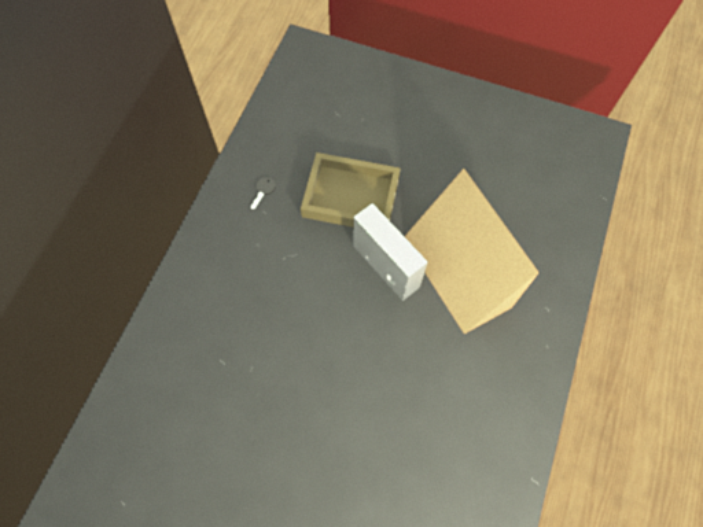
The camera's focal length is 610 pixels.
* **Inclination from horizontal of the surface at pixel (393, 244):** 1 deg
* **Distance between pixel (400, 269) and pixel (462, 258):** 8 centimetres
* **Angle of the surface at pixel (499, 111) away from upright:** 90 deg
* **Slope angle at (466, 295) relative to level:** 59 deg
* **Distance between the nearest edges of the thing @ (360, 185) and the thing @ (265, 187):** 5 centimetres
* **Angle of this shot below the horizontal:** 67 deg
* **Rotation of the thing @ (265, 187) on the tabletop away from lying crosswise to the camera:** 73 deg
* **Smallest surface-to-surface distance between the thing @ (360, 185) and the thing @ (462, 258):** 2 centimetres
